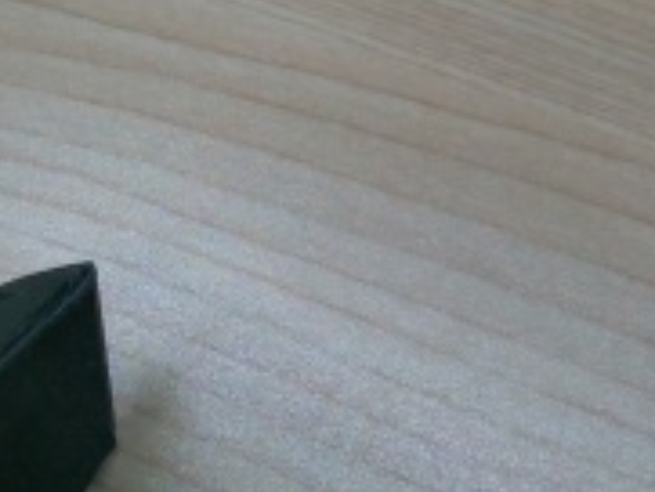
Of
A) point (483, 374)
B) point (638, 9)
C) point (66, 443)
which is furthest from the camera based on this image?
point (638, 9)

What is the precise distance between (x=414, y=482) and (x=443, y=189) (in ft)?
0.135

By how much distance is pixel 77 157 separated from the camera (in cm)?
12.0

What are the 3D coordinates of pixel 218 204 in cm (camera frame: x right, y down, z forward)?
(-1.5, -0.6, 11.4)

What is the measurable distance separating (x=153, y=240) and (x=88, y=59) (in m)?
0.036

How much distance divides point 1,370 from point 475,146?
0.072 metres

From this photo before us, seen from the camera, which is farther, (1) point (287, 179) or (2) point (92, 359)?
(1) point (287, 179)

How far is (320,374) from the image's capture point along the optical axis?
10.2 centimetres

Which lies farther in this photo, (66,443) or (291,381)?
(291,381)

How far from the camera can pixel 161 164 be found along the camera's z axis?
118mm

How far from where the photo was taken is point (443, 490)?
9.3 cm

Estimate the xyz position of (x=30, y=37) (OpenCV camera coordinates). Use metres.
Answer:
(-0.048, -0.034, 0.132)

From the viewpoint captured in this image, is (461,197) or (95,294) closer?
(95,294)

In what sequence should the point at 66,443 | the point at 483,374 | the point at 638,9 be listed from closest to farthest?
the point at 66,443
the point at 483,374
the point at 638,9

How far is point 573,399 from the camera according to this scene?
97 millimetres

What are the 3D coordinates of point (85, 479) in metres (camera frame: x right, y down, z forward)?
(-0.027, 0.026, 0.091)

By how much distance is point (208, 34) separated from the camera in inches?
5.08

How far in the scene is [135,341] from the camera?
0.106 meters

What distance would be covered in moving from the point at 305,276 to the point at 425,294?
1.6 cm

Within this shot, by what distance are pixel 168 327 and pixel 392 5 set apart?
64 mm

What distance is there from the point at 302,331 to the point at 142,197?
3.2 centimetres

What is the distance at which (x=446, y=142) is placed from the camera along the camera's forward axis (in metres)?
0.116

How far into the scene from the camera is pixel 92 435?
0.278 feet
